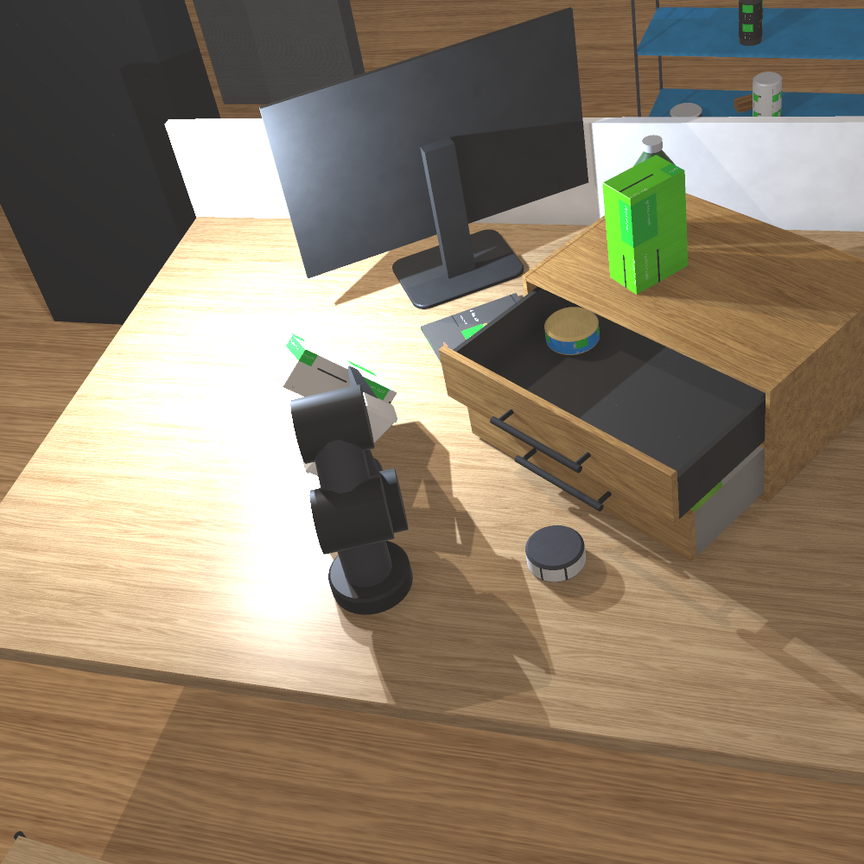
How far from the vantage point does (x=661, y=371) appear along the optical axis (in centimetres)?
193.7

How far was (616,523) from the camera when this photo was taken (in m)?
1.89

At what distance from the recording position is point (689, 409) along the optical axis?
1867mm

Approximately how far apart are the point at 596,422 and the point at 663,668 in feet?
1.27

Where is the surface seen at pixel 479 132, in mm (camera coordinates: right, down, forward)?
(84, -526, 2242)

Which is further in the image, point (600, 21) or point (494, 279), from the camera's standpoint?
point (600, 21)

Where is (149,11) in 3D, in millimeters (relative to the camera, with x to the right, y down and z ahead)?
(-716, -1068, 3240)

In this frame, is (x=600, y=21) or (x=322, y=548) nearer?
(x=322, y=548)

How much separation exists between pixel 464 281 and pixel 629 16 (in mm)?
3055

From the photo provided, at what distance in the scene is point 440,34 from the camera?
5166 mm

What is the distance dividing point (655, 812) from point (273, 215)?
1.44 meters

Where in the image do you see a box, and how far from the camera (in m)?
(320, 371), 1.973 m

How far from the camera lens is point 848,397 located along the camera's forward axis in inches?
75.12

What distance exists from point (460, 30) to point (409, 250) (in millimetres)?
2970

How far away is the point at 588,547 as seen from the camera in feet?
6.10

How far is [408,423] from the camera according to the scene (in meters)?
2.12

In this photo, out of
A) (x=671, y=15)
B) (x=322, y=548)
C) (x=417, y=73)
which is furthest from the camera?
(x=671, y=15)

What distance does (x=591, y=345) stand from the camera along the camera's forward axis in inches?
78.47
